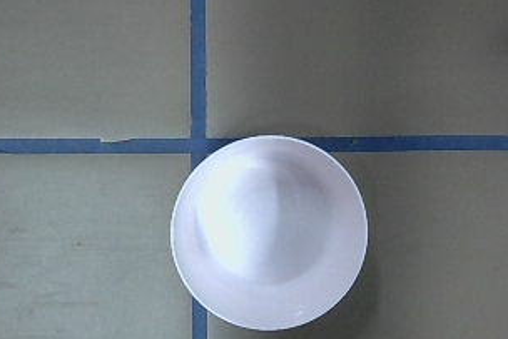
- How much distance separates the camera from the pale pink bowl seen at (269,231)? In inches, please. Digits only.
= 20.2
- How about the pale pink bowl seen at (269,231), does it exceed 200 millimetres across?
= no
